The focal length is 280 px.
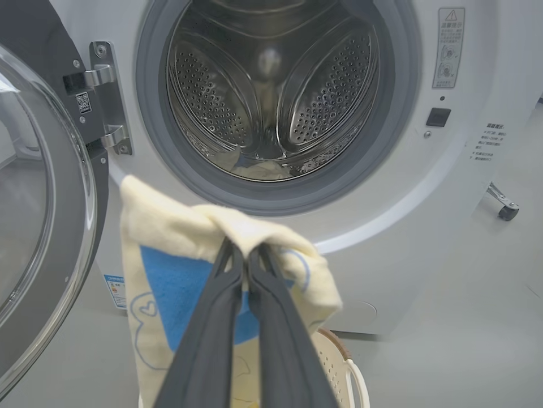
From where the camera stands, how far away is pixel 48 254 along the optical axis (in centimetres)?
23.2

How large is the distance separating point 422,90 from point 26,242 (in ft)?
1.389

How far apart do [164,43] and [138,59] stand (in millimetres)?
34

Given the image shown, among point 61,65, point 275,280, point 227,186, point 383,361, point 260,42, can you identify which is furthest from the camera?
point 383,361

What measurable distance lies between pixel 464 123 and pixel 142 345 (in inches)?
14.62

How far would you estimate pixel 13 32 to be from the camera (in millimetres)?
187

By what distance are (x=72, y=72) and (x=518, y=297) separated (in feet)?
3.262

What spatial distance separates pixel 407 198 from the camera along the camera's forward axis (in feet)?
1.268

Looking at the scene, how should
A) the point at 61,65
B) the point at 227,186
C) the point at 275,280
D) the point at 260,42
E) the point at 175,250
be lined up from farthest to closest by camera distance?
the point at 227,186, the point at 260,42, the point at 61,65, the point at 175,250, the point at 275,280

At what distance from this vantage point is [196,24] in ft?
0.912

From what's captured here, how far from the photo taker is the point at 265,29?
0.298 meters

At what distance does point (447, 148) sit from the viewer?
13.51 inches

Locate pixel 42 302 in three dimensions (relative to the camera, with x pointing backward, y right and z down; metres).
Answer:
(-0.215, -0.192, 0.083)

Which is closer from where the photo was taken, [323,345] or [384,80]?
[384,80]

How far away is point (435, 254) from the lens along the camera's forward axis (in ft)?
1.425

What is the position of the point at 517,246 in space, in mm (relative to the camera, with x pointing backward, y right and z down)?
(-890, 739, 127)

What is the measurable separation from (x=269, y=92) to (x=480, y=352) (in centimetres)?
65.8

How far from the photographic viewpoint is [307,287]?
0.337 ft

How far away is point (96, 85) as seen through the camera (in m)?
0.274

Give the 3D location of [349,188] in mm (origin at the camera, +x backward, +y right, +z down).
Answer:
(-385, 103, -20)

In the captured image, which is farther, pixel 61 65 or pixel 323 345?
pixel 323 345

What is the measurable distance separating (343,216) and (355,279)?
120 millimetres
